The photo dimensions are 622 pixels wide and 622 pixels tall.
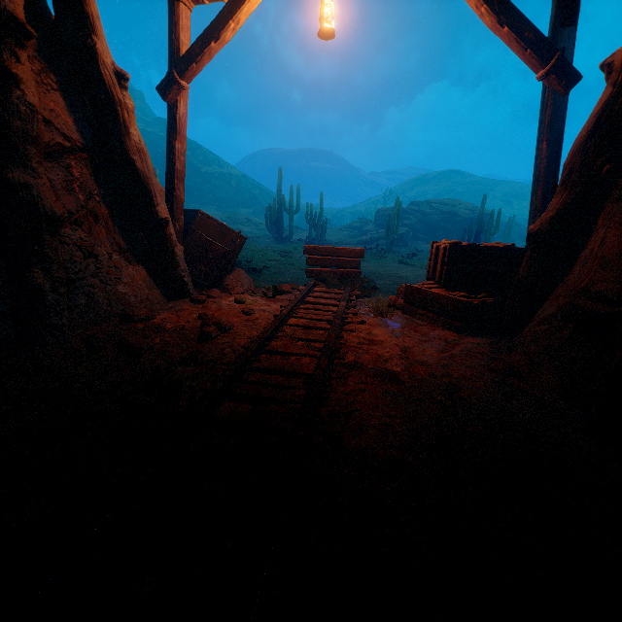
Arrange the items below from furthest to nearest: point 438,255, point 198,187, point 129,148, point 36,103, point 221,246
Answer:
1. point 198,187
2. point 221,246
3. point 438,255
4. point 129,148
5. point 36,103

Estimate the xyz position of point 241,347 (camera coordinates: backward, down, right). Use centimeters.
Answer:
(-324, 38, -72)

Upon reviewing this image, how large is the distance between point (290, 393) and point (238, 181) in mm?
59259

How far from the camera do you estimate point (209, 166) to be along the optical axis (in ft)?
188

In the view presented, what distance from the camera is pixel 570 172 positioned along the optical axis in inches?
114

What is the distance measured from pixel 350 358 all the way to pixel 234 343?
4.00 feet

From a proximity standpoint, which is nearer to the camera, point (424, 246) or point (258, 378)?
point (258, 378)

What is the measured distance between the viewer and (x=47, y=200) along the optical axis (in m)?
2.55

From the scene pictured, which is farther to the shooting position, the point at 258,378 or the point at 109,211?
the point at 109,211

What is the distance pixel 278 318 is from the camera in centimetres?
388

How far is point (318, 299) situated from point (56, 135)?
366 centimetres

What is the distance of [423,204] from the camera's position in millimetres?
34781

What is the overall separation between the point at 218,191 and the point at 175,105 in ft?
167

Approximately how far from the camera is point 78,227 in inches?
127

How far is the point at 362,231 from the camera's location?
3281 cm

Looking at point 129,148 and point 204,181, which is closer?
point 129,148

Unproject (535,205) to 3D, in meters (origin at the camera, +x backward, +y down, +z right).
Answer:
(-3.99, -1.35, 2.88)

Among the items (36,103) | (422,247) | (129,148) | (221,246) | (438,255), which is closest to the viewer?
(36,103)

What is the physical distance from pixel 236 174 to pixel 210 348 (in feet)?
204

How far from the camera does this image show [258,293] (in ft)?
19.1

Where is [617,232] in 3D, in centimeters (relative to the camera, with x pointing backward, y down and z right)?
(-252, -63, 249)

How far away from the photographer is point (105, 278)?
3.49 metres

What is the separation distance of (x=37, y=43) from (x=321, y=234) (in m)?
21.6
